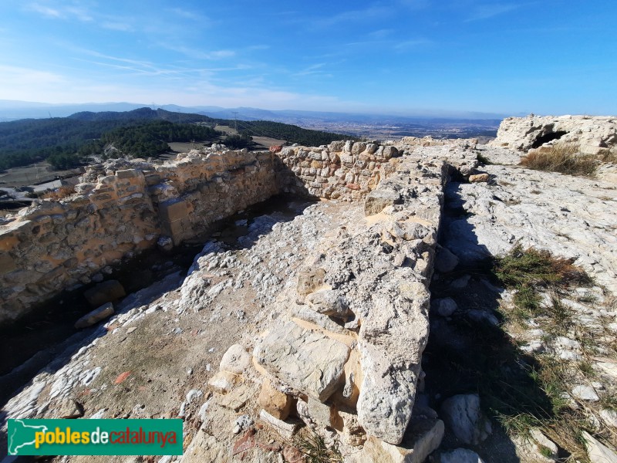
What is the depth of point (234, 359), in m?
2.696
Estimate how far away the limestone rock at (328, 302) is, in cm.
222.5
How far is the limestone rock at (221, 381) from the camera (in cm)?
262.1
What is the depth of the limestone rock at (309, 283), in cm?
256.1
